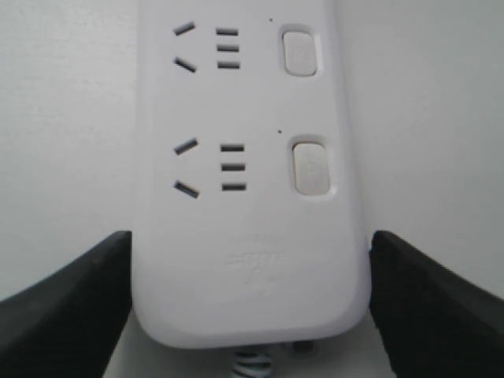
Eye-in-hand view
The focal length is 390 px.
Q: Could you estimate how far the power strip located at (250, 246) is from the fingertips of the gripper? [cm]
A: I'd put it at 1.2 cm.
